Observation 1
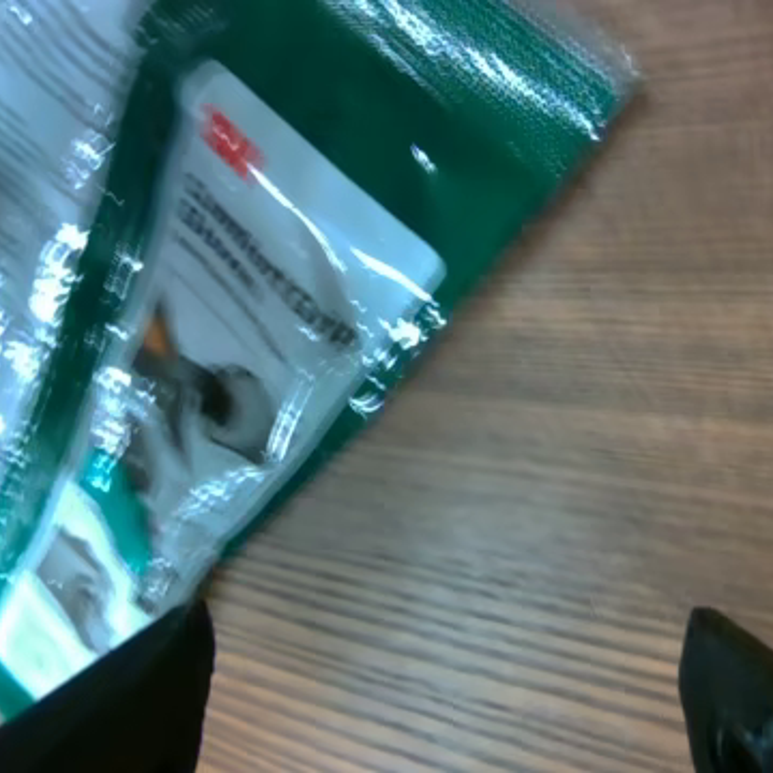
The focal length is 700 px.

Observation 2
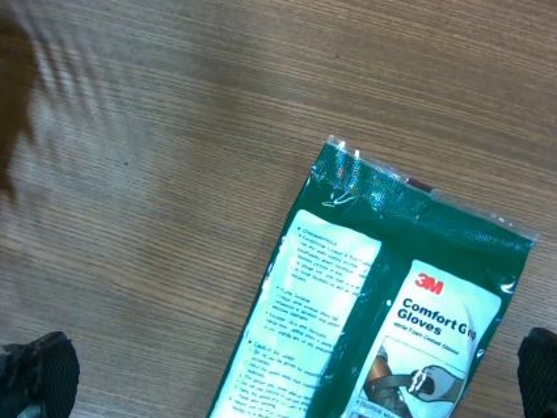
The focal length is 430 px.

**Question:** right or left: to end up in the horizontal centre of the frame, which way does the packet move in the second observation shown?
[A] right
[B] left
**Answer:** B

